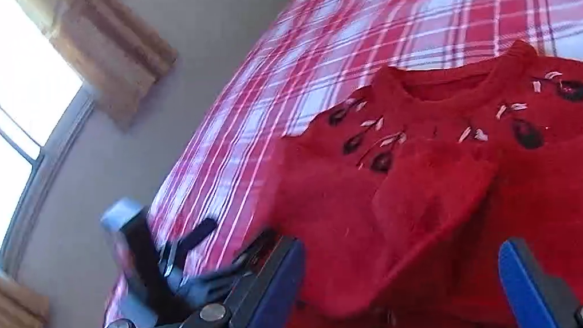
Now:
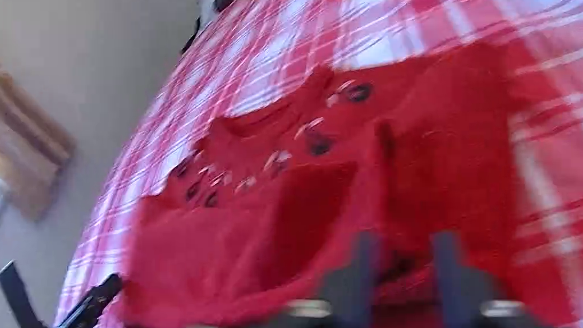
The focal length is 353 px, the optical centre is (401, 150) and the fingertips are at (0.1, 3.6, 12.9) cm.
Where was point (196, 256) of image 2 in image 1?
[361, 224]
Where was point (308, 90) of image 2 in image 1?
[508, 66]
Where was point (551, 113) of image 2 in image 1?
out of view
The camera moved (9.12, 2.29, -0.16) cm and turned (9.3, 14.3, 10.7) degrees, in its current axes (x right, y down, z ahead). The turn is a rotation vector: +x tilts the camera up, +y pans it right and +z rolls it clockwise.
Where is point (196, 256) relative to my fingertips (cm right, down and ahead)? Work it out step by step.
Match in image 1: (361, 224)
Lens distortion: too large to triangulate
Depth ≈ 24.2 cm
Right of the camera ≈ -16.6 cm
Down from the camera ≈ 8.6 cm
From the fingertips = (right, down, depth) − fingertips = (-16.6, 8.6, 24.2) − (0.1, 3.6, 12.9) = (-16.7, 5.0, 11.3) cm
Between the fingers? no
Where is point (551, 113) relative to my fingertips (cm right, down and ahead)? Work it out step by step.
Match in image 1: out of view, so can't triangulate
Depth ≈ 18.2 cm
Right of the camera ≈ 8.3 cm
Down from the camera ≈ -2.0 cm
From the fingertips = (right, down, depth) − fingertips = (8.3, -2.0, 18.2) − (0.1, 3.6, 12.9) = (8.2, -5.6, 5.3) cm
Between the fingers? no
